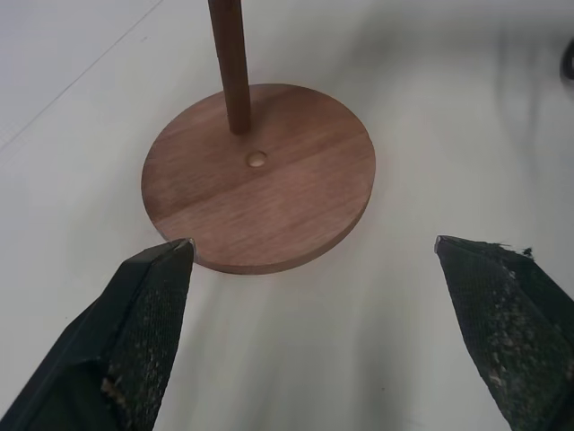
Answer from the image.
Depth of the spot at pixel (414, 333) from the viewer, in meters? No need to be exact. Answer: 0.16 meters or so.
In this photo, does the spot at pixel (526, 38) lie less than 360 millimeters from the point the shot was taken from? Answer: Yes
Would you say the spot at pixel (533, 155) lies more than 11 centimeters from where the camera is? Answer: Yes
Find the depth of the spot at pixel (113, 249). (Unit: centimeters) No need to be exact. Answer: The camera is 20 centimeters from the spot at pixel (113, 249).
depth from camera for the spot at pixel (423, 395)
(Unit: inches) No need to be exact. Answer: The camera is 6 inches from the spot at pixel (423, 395).
